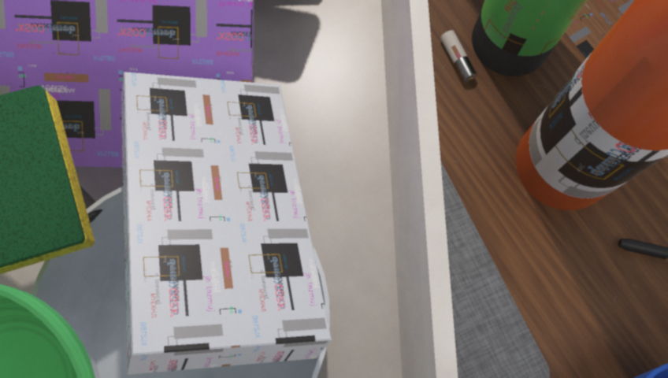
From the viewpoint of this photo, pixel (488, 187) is 22.5in away.
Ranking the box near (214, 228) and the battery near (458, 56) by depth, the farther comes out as the battery.
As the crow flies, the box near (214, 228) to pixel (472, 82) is 12.8in.
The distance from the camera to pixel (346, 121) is 23.0in.
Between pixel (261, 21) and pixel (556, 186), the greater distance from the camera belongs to pixel (261, 21).
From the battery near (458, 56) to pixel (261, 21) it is 7.5in.
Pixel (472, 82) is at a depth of 23.7in.
